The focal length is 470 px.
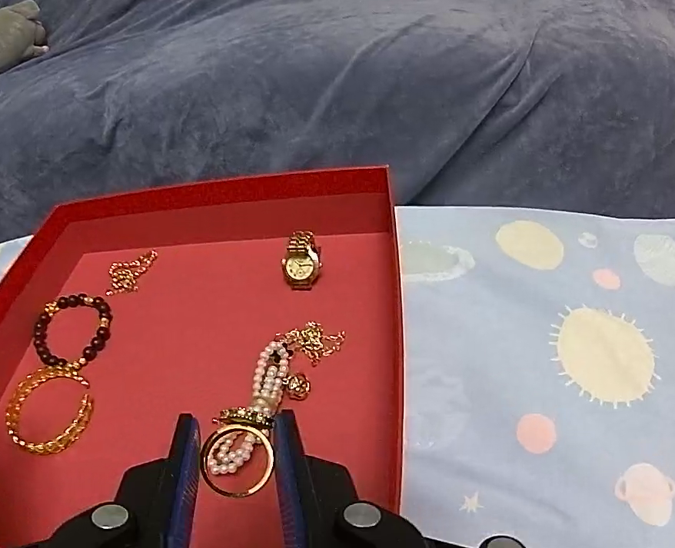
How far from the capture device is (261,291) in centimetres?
28.2

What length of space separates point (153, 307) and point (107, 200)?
87 mm

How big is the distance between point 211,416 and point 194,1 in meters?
1.003

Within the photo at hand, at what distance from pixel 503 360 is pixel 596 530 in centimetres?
10.0

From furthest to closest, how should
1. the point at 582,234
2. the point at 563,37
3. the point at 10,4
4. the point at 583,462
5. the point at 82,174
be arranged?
the point at 10,4, the point at 82,174, the point at 563,37, the point at 582,234, the point at 583,462

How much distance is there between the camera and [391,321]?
0.831ft

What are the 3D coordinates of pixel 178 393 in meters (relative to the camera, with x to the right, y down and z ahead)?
(-0.082, 0.063, 0.232)

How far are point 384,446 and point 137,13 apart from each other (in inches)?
45.07

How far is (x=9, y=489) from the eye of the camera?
7.34 inches

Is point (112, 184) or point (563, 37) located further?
point (112, 184)

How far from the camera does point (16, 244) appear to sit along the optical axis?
1.137 ft

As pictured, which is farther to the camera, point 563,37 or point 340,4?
point 340,4

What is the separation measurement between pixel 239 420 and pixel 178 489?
0.129 meters

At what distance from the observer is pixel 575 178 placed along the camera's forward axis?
2.242ft

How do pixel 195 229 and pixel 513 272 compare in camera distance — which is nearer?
pixel 513 272

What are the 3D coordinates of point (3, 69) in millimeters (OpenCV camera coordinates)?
(-805, -546, 896)

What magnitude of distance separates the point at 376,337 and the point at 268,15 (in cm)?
75.4

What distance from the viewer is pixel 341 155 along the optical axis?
0.711m

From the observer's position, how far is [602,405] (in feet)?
0.674

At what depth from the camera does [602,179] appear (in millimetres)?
676

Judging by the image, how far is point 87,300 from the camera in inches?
11.22

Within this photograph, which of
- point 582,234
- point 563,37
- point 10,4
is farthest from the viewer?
point 10,4

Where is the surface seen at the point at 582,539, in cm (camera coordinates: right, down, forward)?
(11.1, 10.7, 15.9)
